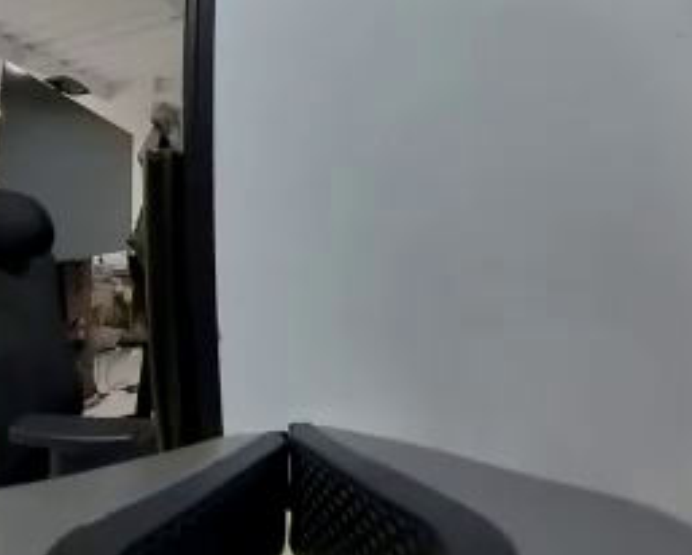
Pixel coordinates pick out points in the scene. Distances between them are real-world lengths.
straight-line distance the spot at pixel (273, 303) to the spot at pixel (44, 443): 26.0 inches
straight-line distance the spot at pixel (534, 117) to the spot at pixel (539, 273): 3.2 inches
straight-line distance the spot at pixel (448, 343) to the spot at pixel (319, 284): 3.0 inches
the spot at pixel (534, 117) depth from viewpoint: 7.7 inches
closer one (the spot at pixel (44, 443), the spot at pixel (550, 206)): The spot at pixel (550, 206)
the spot at pixel (448, 343) camera range: 8.6 inches
camera range to the spot at pixel (539, 273): 8.1 inches
the spot at pixel (319, 284) z distance from camera: 8.7 inches
